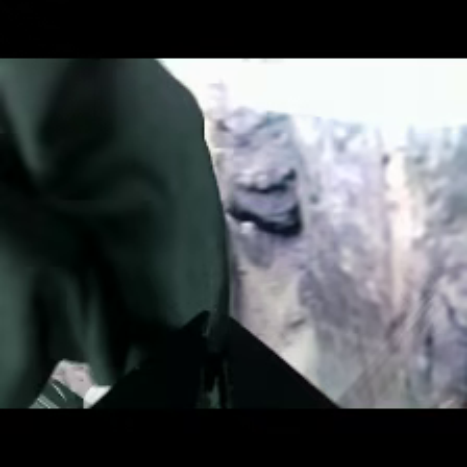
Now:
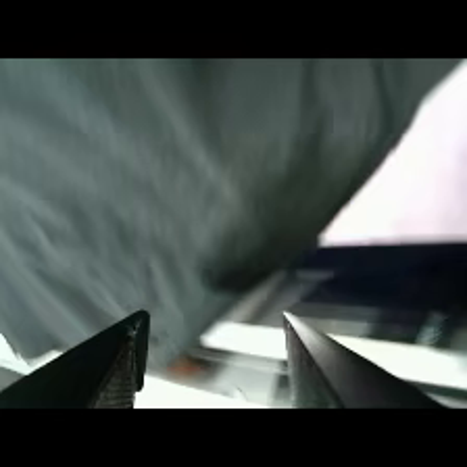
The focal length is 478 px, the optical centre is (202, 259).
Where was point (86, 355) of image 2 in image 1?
on the gripper
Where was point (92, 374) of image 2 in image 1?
on the gripper
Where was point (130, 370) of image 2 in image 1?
on the gripper
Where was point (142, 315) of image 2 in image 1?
on the gripper
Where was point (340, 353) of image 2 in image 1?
on the gripper
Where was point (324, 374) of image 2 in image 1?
on the gripper
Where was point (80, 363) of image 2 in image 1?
on the gripper
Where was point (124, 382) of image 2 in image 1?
on the gripper
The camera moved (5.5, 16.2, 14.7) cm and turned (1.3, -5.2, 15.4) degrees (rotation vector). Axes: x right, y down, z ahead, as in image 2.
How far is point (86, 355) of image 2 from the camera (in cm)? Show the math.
Match in image 1: it moves with the camera, so can't triangulate
Depth ≈ 15.2 cm
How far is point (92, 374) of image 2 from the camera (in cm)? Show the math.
Match in image 1: it moves with the camera, so can't triangulate
Depth ≈ 13.9 cm
